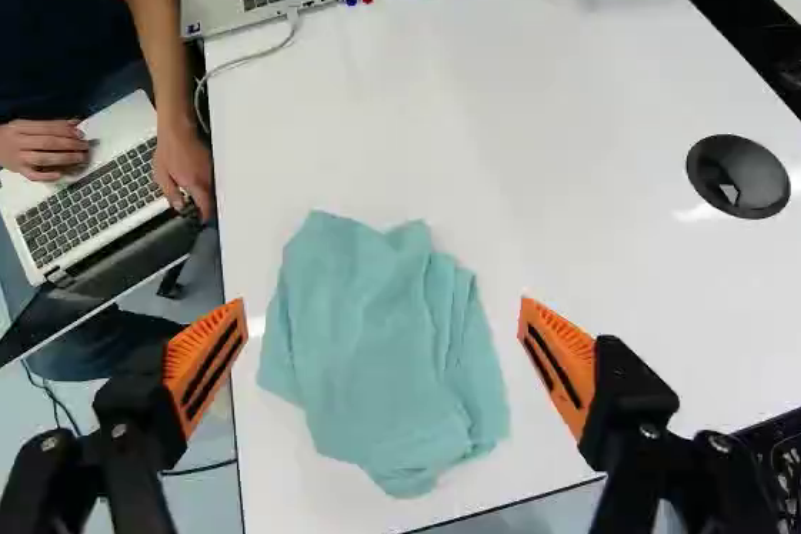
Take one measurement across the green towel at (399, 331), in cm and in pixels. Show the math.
Real size ≈ 16.9 cm
Endpoints: (305, 416), (467, 272)
Size in pixels = sqrt((467 - 305)^2 + (416 - 272)^2) = 217 px
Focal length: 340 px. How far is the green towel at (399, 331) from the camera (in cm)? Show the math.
Distance = focal length * real size / size in pixels = 340 * 16.9 / 217 = 26.5 cm
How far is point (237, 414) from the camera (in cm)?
28.5
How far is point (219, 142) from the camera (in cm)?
40.2
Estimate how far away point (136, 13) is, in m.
0.54
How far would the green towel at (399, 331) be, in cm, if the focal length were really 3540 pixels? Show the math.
Distance = focal length * real size / size in pixels = 3540 * 16.9 / 217 = 275.7 cm
